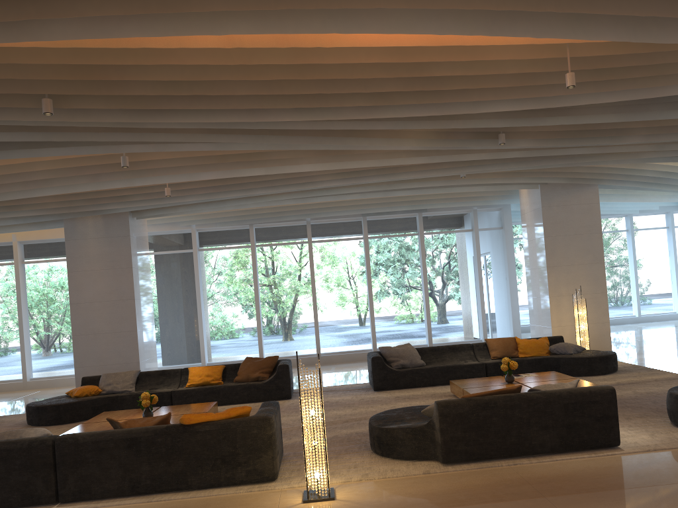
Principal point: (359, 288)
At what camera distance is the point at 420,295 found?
1465 cm

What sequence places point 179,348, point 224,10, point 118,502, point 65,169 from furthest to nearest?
point 179,348
point 65,169
point 118,502
point 224,10

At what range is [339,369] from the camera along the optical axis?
13.0 m

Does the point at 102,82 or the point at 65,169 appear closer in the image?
the point at 102,82

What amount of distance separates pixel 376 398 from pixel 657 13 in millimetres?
6152

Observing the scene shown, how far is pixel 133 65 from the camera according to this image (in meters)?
5.42

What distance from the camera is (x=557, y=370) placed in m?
9.63

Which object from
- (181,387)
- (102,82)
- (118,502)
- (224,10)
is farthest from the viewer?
(181,387)

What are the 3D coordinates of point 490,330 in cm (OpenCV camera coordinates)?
(329, 107, 1476)

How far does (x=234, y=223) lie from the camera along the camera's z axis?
1402 cm

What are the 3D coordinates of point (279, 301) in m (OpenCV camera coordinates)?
(-1.97, 0.33, 14.40)

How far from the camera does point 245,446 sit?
16.9 ft

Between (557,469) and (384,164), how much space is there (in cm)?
526

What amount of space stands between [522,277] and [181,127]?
573 inches

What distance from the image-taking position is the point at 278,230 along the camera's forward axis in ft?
47.3

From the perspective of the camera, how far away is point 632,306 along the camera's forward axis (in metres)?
19.0

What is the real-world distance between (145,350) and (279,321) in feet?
11.2

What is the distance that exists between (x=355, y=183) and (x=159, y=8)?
629 centimetres

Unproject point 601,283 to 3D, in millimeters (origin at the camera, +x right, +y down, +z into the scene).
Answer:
(5043, -92, 12227)

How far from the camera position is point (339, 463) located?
18.4 ft

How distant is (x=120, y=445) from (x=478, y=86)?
4904 mm

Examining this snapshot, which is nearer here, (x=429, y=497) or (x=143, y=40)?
(x=429, y=497)
